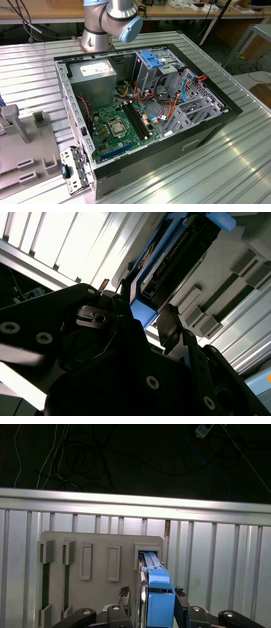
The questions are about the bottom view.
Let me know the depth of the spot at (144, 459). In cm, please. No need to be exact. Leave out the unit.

110

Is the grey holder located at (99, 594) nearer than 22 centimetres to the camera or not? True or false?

False

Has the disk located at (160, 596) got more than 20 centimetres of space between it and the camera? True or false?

False

